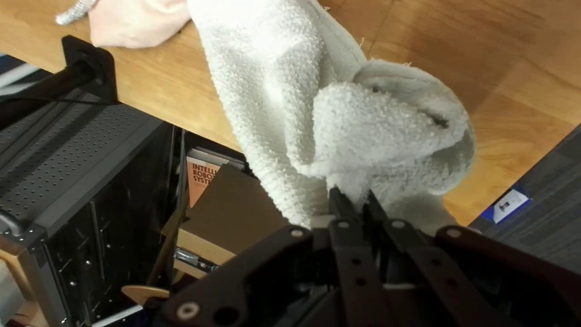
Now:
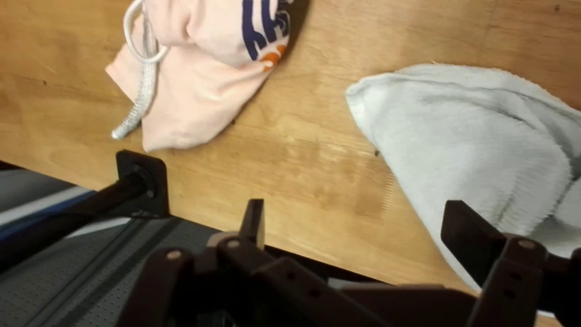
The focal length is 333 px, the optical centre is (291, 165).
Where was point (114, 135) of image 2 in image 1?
[59, 21]
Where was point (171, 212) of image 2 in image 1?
[120, 100]
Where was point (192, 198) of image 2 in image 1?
[140, 91]
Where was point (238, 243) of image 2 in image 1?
on the gripper
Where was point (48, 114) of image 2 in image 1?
out of view
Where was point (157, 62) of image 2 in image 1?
out of view
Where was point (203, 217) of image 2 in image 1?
[150, 109]
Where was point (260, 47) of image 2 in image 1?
out of view
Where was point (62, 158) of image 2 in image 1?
[1, 31]
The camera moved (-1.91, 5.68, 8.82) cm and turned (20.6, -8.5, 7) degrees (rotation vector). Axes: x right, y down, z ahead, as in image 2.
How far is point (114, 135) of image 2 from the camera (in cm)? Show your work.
Match in image 1: (59, 21)
Lens distortion: small
Without the rotation = (59, 21) rotated by (-20.6, 8.5, -7) degrees = (132, 176)
Shift in y = 176 - 135 = 41 px
Pixels from centre = 176 - 165 = 11 px
Depth = (focal length × move down - pixels from centre × move ahead) / shift = (333 × 5.68 - 11 × 8.82) / 41 = (1891.44 - 97.02) / 41 = 1794.42 / 41 = 43.8 cm
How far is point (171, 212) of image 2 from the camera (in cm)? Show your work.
Match in image 1: (120, 100)
Lens distortion: small
Without the rotation = (120, 100) rotated by (-20.6, 8.5, -7) degrees = (179, 239)
Shift in y = 239 - 212 = 27 px
Pixels from centre = 239 - 165 = 74 px
Depth = (focal length × move down - pixels from centre × move ahead) / shift = (333 × 5.68 - 74 × 8.82) / 27 = (1891.44 - 652.68) / 27 = 1238.76 / 27 = 45.9 cm
